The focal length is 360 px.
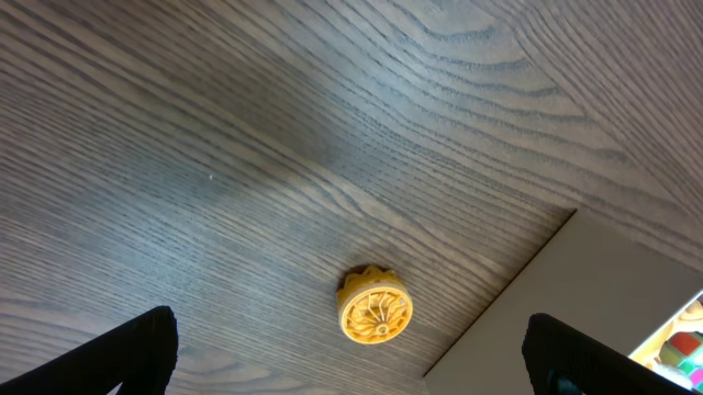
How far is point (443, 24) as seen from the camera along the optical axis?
197 millimetres

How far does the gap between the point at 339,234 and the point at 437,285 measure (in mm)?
92

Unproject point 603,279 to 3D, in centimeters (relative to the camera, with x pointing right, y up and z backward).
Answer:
(16.3, -5.2, -22.9)

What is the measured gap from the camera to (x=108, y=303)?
0.742ft

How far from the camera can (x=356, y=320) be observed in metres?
0.240

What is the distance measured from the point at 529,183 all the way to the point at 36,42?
0.293 m

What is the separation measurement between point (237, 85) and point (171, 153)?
0.053 m

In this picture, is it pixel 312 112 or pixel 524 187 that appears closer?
pixel 312 112

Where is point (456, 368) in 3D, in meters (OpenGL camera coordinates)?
(0.084, -0.138, -0.288)

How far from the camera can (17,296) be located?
0.213 m

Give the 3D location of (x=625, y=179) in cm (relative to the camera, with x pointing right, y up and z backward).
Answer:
(20.4, 1.4, -26.5)

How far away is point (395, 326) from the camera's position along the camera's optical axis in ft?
0.817

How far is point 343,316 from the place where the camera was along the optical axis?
236mm

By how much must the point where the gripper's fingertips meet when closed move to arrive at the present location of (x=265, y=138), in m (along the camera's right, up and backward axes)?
(-0.049, 0.068, -0.109)

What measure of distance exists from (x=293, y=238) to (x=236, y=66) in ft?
0.356

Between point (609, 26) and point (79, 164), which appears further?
point (609, 26)

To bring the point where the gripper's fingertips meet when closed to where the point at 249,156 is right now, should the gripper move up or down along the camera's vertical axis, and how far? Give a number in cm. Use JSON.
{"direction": "up", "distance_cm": 5.8}

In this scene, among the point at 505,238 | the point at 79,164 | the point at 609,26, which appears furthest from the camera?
the point at 505,238

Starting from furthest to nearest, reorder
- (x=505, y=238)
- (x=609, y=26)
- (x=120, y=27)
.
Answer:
(x=505, y=238), (x=609, y=26), (x=120, y=27)

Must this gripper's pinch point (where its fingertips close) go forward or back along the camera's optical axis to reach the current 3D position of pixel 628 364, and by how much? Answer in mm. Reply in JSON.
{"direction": "back", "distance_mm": 30}

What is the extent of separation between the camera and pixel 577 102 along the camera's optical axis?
232 millimetres

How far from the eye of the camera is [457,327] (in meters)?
0.295

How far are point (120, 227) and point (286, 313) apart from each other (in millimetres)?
120

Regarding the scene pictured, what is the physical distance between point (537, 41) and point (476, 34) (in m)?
0.041

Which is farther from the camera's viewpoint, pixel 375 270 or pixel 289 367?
pixel 289 367

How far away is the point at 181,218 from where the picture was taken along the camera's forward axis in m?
0.213

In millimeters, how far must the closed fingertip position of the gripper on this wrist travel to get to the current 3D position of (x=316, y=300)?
167
